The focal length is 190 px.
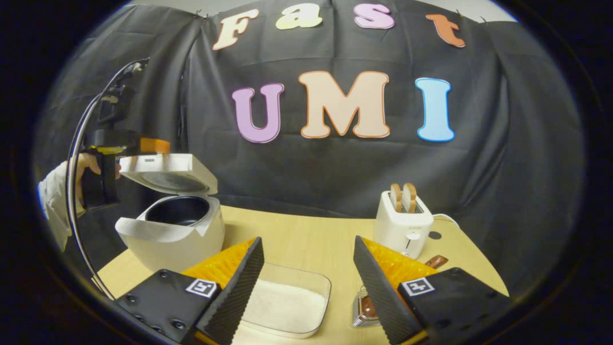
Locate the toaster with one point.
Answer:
(404, 225)

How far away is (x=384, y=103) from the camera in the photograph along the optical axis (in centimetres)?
67.5

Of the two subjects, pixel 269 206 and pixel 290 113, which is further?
pixel 269 206

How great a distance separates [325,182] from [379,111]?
42.7 cm

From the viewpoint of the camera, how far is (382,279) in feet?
0.26

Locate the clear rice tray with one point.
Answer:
(285, 306)

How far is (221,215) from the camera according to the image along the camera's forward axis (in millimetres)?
485

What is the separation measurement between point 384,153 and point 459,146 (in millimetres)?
373

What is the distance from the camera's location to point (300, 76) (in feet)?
2.32

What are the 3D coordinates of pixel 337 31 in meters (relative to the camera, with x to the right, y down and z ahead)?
(0.144, -0.758, 0.613)

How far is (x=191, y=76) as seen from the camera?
0.69 m

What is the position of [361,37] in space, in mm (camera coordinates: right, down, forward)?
(252, -715, 603)

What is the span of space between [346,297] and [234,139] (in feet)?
2.84

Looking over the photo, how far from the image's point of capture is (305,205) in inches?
34.59

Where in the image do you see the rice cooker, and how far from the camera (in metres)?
[174,231], 0.270 metres

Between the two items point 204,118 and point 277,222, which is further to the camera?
point 204,118

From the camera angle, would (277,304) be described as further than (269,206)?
No

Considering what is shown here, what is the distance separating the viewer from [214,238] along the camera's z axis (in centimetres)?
39.0

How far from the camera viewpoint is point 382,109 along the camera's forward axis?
68.5 centimetres

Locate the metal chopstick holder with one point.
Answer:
(362, 313)

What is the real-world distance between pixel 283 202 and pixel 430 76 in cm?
99.6
